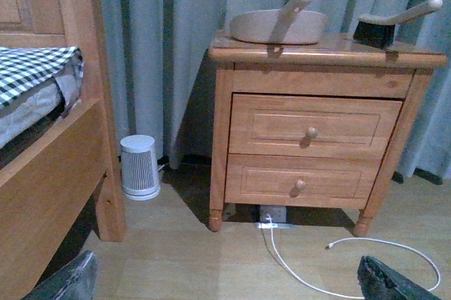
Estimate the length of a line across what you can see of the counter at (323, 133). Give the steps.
Real size ~ 44.6 cm
Edges: (213, 131), (407, 136)
Size in pixels = sqrt((407 - 213)**2 + (136 - 131)**2) = 194 px
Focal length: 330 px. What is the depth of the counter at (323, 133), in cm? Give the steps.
Distance = focal length * real size / size in pixels = 330 * 44.6 / 194 = 75.9 cm
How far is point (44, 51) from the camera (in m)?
0.59
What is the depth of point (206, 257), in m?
0.86
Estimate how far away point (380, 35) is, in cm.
70.6
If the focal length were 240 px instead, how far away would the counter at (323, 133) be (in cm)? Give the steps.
Distance = focal length * real size / size in pixels = 240 * 44.6 / 194 = 55.2 cm
